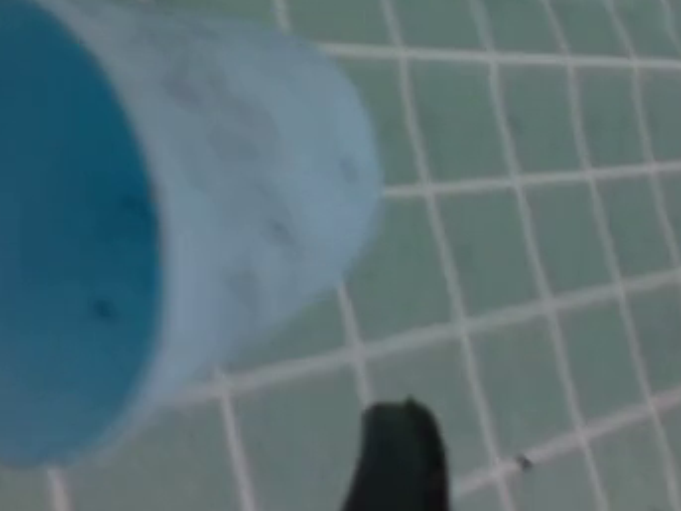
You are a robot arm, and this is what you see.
[request] How far is the spot at 467,442 to the spot at 652,162?
A: 15.6 centimetres B: 9.8 centimetres
[reply] A
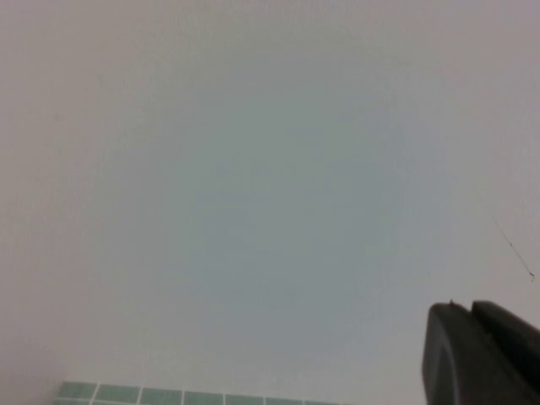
[request] How far is the spot at 481,108 to the spot at 259,213?
A: 24.8 centimetres B: 37.4 centimetres
[reply] A
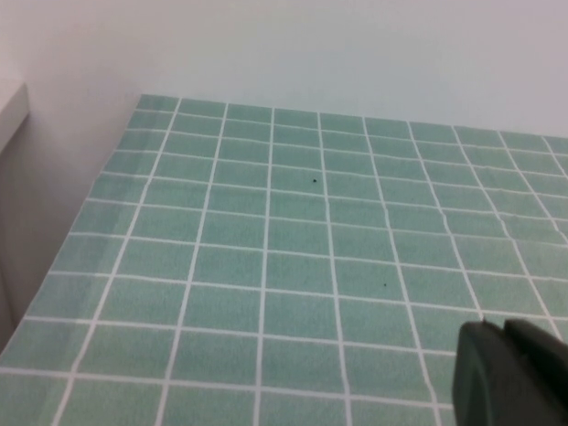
[request] How far is the spot at 431,202 to the spot at 126,372?
A: 182.1 centimetres B: 99.9 centimetres C: 30.1 centimetres D: 54.8 centimetres
[reply] C
